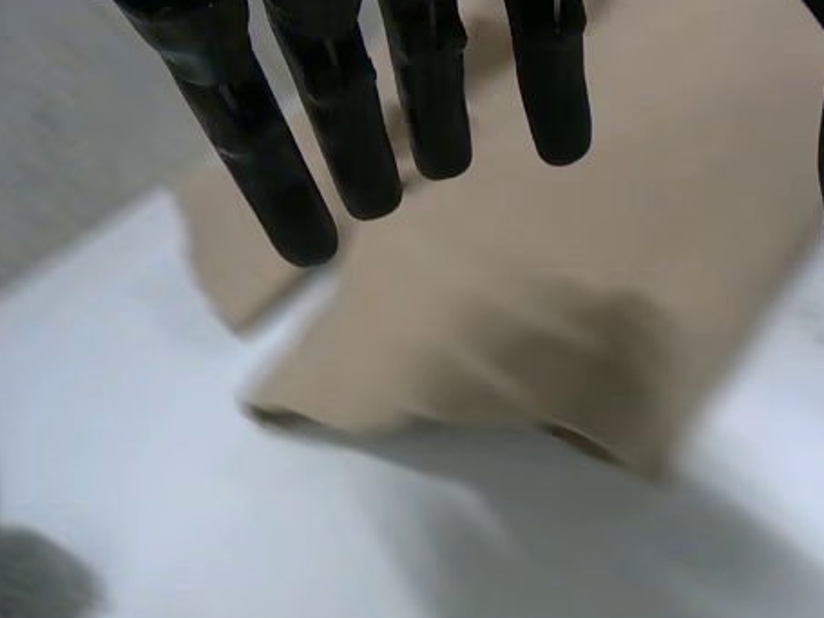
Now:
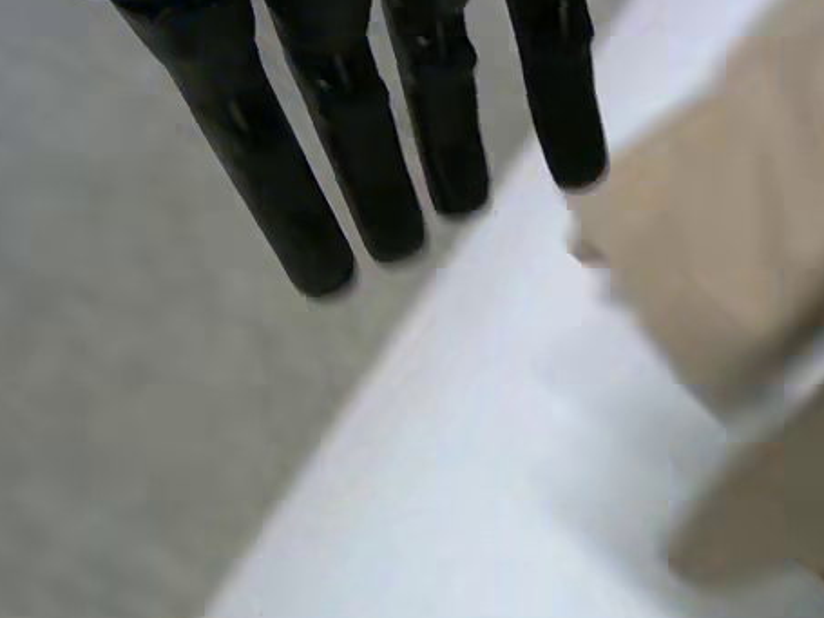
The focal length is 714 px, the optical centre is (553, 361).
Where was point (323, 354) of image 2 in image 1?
[78, 120]
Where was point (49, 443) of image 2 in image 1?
out of view
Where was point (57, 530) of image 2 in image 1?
out of view
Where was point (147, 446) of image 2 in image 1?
out of view
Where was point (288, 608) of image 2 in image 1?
out of view
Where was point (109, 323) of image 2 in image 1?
out of view
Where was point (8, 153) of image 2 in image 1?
out of view
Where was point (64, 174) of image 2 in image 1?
out of view
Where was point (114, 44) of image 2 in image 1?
out of view
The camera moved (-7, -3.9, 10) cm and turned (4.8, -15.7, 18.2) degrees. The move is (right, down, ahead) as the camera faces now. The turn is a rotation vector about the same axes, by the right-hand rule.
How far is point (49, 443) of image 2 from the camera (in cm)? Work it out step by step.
Match in image 1: out of view, so can't triangulate
Depth by eye ≈ 57.3 cm
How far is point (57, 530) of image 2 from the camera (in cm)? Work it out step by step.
Match in image 1: out of view, so can't triangulate
Depth by eye ≈ 58.6 cm
